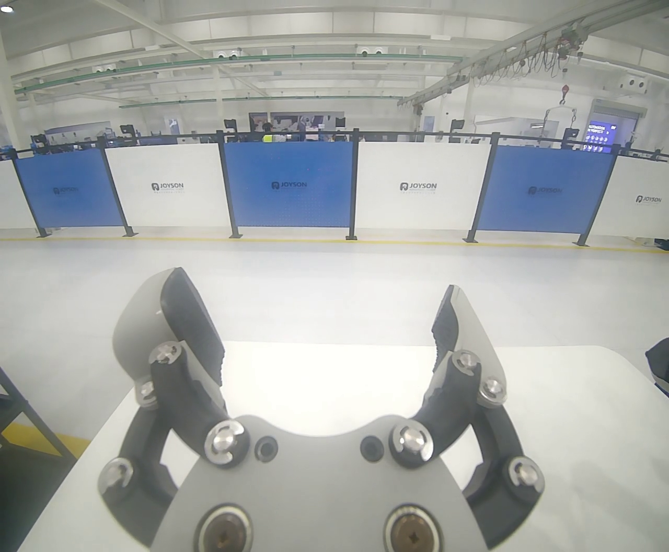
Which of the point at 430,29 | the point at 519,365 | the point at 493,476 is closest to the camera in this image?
the point at 493,476

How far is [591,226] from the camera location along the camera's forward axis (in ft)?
9.122

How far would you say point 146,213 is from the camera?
3.176 meters

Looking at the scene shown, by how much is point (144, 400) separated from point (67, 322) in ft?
8.051

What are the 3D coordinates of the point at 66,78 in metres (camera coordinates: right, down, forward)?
(-4.847, -3.689, 4.087)

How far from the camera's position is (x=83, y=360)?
1.395 metres

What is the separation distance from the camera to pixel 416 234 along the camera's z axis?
3.185 meters

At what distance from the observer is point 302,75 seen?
4623 millimetres

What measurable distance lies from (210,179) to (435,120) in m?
4.421

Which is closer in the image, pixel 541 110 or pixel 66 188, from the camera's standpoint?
pixel 66 188

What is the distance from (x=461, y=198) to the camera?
9.423 ft

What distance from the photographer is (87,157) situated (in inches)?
113.16

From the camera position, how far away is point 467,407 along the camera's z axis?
2.91 inches

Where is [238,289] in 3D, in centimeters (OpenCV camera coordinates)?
(-73.7, 11.7, 211.8)

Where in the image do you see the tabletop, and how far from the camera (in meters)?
(335,377), 0.469 meters

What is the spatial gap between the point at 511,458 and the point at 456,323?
45 millimetres

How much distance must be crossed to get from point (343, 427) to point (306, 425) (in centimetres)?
5.8

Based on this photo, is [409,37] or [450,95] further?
[450,95]
